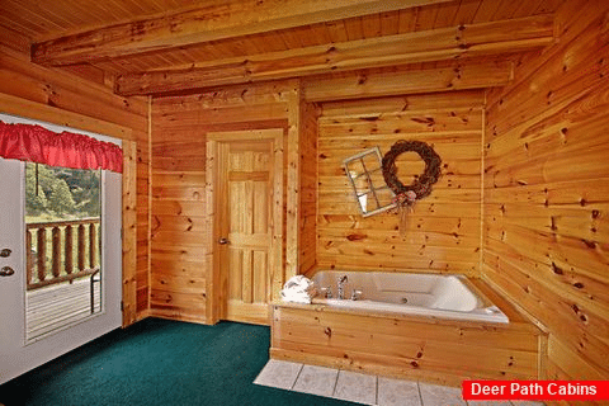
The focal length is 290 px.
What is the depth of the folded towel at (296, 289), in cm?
235.7
